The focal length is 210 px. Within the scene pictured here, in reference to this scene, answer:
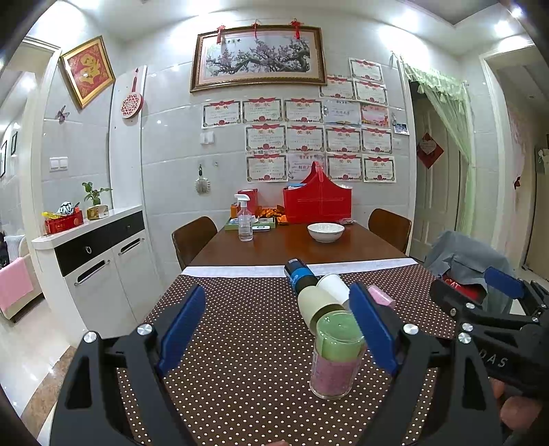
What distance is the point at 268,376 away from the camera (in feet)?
0.934

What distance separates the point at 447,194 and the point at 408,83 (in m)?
1.233

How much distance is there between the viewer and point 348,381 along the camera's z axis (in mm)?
218

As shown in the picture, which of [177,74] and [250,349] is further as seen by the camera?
[177,74]

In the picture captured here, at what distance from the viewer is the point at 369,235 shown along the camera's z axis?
3.206ft

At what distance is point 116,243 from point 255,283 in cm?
106.9

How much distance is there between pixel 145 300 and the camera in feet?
4.307

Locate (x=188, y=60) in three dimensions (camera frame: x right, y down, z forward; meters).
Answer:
(-0.666, -1.281, 1.108)

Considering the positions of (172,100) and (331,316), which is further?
(172,100)

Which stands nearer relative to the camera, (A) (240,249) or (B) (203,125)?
(A) (240,249)

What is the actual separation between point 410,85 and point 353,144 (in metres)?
0.887

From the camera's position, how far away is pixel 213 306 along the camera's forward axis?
18.87 inches

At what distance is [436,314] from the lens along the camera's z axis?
363mm

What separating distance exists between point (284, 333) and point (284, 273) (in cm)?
22.8

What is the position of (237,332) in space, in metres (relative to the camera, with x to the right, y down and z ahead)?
(-0.079, 0.211, 0.391)

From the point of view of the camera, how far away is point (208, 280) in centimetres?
60.8

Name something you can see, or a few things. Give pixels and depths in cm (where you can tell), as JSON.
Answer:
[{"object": "clear cup", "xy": [335, 357]}, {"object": "cabinet", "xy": [96, 250], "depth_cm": 86.1}]

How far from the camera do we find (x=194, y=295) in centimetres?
10.1
